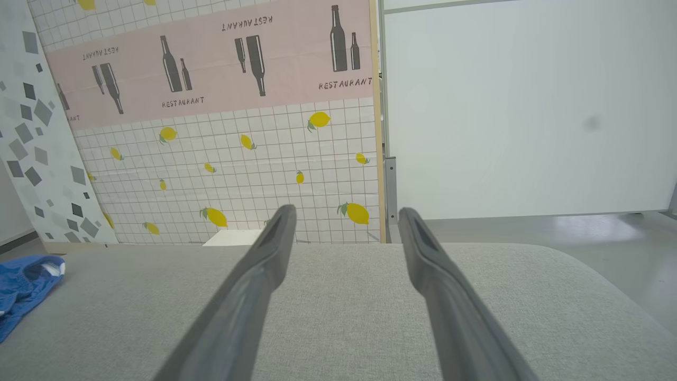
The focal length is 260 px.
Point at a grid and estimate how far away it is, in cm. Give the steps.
Pixel: (252, 186)
Edge pixels: (223, 112), (233, 228)
Size in pixels = √((233 - 223)² + (228 - 112)²) = 116 px
Actual size ≈ 46.9 cm
Distance from the camera = focal length × actual size / size in pixels = 260 × 46.9 / 116 = 105.1 cm
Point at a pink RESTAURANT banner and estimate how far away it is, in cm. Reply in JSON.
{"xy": [276, 53], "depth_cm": 85.4}
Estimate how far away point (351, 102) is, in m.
0.87
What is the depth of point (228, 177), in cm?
102.7
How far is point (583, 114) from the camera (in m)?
0.91
